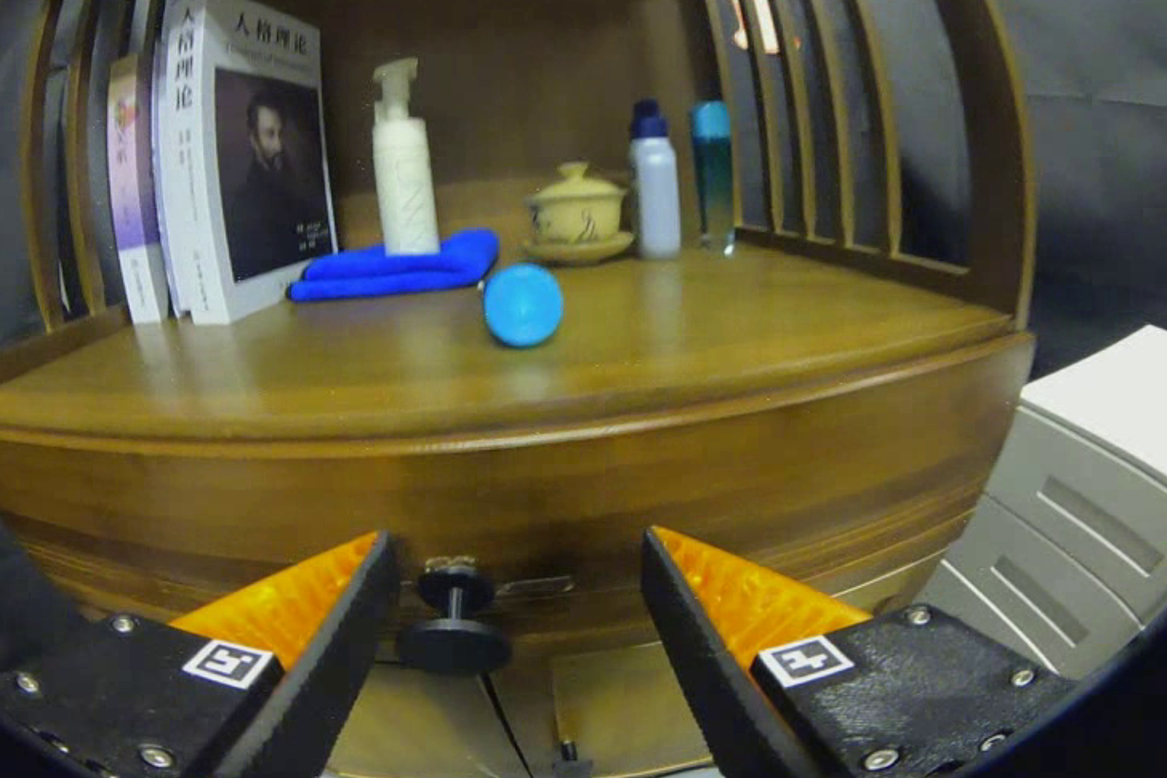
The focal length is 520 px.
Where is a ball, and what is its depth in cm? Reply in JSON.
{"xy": [522, 304], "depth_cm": 20.3}
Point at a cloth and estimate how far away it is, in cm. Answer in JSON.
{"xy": [399, 271], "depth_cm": 34.0}
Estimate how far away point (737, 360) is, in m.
0.170
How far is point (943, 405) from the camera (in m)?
0.158
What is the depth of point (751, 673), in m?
0.065
